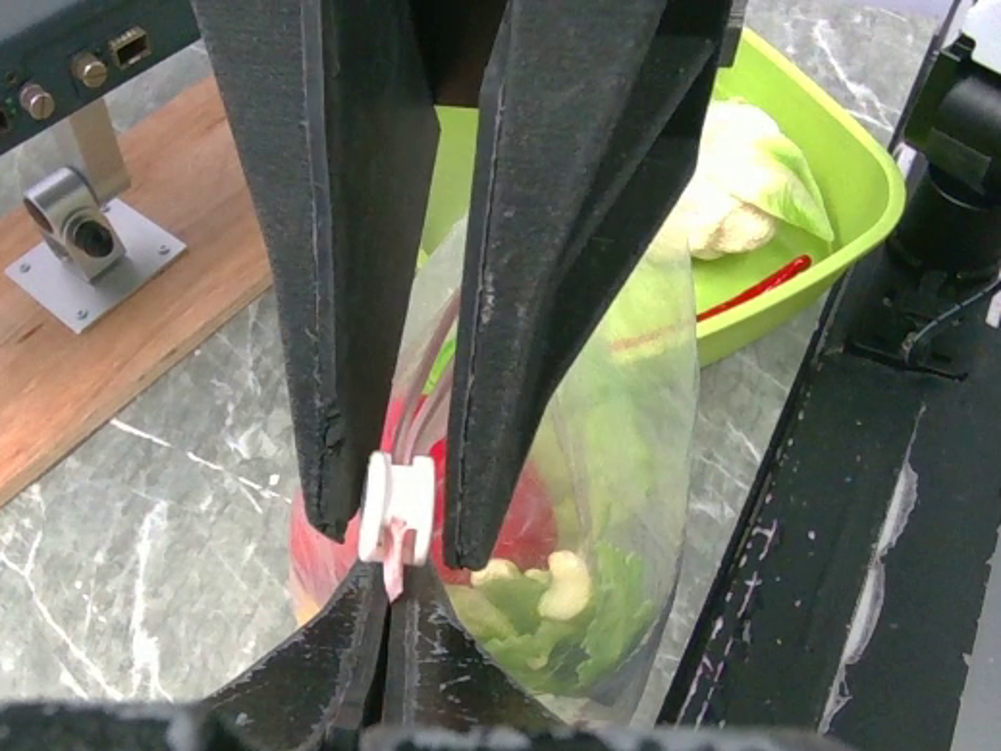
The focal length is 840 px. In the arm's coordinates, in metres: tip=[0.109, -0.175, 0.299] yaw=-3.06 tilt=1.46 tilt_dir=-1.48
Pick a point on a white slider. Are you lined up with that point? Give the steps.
White slider: at (398, 502)
Going straight down, the gripper lands at: (401, 566)
Gap right in the image ≈ 0.004 m
Gap up in the image ≈ -0.005 m (measured in the arm's xy plane; from this camera angle, the point appears above the landing spot)
Image right, in the arm's axes = (cos(yaw), sin(yaw)) = (cos(-3.06), sin(-3.06)) = (-0.997, -0.082)
Image up, in the arm's axes = (-sin(yaw), cos(yaw)) = (0.082, -0.997)
Move = gap right × image right + gap up × image up = 0.004 × (-0.997, -0.082) + (-0.005) × (0.082, -0.997) = (-0.004, 0.005) m
Target = tip + move = (0.109, -0.175) + (-0.004, 0.005) = (0.105, -0.170) m
Length of the move = √((-0.004)² + 0.005²) = 0.006 m
Lined up (within 0.02 m)? 0.006 < 0.02, so yes
